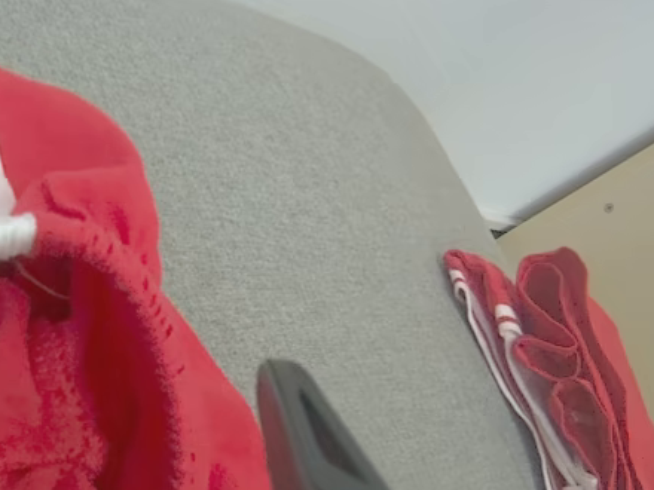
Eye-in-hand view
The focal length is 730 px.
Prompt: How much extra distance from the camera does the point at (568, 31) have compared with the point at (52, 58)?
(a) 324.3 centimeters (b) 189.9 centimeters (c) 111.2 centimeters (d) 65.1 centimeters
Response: (d) 65.1 centimeters

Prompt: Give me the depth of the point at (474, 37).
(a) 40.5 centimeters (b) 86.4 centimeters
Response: (b) 86.4 centimeters

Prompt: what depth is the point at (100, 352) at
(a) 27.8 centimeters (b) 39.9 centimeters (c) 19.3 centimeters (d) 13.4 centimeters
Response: (d) 13.4 centimeters

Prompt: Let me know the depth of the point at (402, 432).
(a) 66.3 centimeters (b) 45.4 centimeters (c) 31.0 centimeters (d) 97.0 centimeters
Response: (c) 31.0 centimeters

